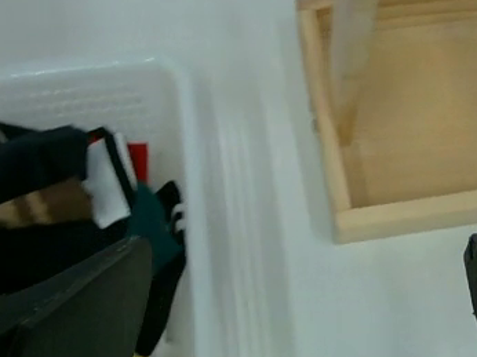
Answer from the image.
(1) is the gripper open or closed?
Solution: the gripper is open, with its dark fingers far apart at the left and right edges.
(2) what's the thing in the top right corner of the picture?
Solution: a light wooden box
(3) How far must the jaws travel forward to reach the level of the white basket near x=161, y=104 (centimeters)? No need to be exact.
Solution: 27 centimeters.
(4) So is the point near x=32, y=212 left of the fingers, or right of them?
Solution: Left.
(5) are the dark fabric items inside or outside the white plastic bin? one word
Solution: inside
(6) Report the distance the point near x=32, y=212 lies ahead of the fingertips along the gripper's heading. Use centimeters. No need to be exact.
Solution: 14 centimeters.
